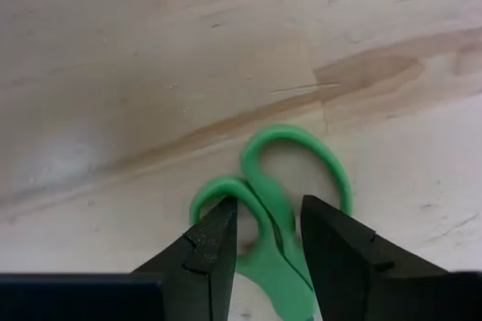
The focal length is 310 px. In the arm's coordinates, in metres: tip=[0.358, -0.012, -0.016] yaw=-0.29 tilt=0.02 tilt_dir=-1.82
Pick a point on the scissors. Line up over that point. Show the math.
Scissors: pixel (272, 265)
Where the gripper would land: (268, 208)
Offset right in the picture: about 0.002 m
Offset up in the picture: about -0.024 m
Picture right, in the arm's axes = (cos(yaw), sin(yaw)) = (cos(-0.29), sin(-0.29)) = (0.958, -0.286)
Picture up, in the arm's axes = (-sin(yaw), cos(yaw)) = (0.286, 0.958)
Move = offset right * picture right + offset up * picture up = 0.002 * (0.958, -0.286) + (-0.024) * (0.286, 0.958) = (-0.005, -0.024) m
Target = tip + move = (0.358, -0.012) + (-0.005, -0.024) = (0.353, -0.036) m
Distance to move = sqrt((-0.005)^2 + (-0.024)^2) = 0.025 m
Lined up before the move (within 0.02 m)? 0.025 >= 0.02, so no
